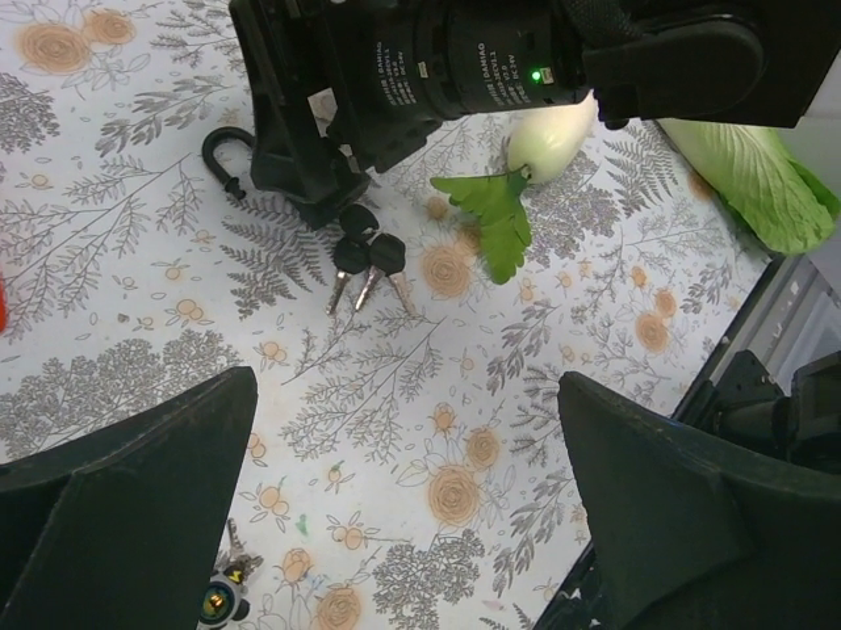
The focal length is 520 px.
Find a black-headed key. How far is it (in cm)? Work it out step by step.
Position in the image: (358, 222)
Endpoints: (344, 209), (372, 237)
Apparent span = √((372 - 344)² + (237 - 209)²) = 40 px
True span ≈ 2.8 cm
Distance = focal length × true span / apparent span = 520 × 2.8 / 40 = 36.4 cm
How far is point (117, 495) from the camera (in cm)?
8.1
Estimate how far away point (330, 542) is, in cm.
32.6
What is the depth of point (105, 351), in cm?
30.6
